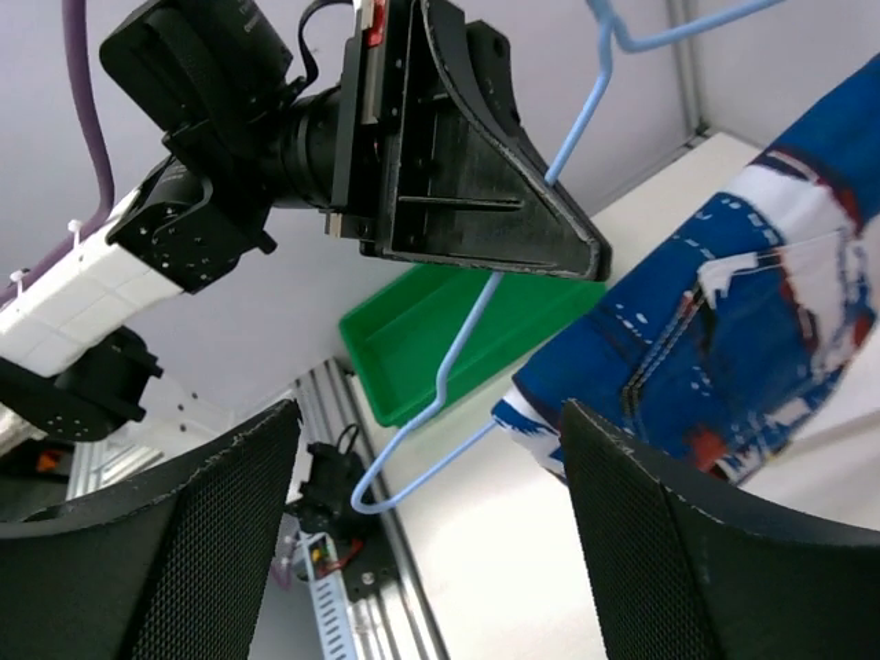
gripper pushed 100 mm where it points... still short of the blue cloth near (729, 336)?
No

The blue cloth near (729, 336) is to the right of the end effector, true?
Yes

